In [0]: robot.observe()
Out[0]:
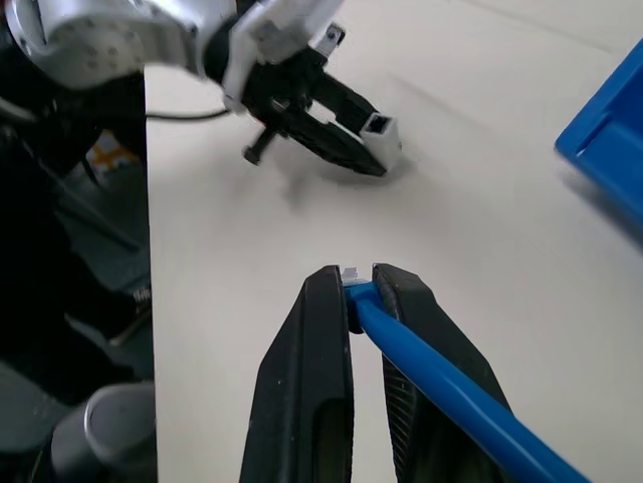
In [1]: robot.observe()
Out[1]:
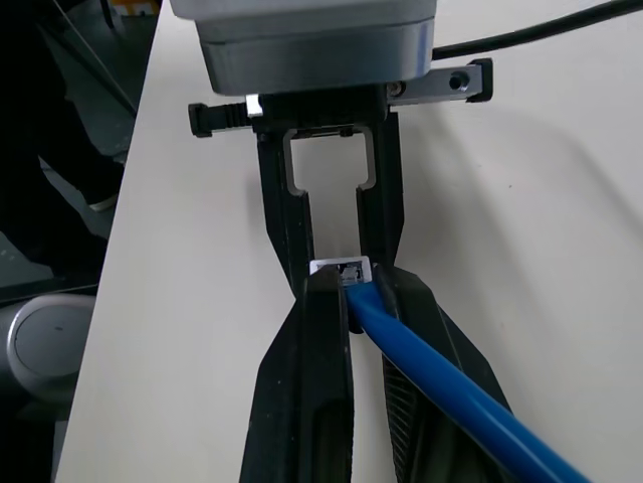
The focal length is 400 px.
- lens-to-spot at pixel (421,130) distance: 217 millimetres.
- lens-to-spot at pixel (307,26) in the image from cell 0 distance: 205 millimetres.
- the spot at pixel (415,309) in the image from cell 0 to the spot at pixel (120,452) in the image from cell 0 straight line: 379 millimetres.
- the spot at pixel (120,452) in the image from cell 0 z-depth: 349 millimetres.
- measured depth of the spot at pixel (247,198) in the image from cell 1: 205 millimetres.
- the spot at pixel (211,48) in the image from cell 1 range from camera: 80 millimetres.
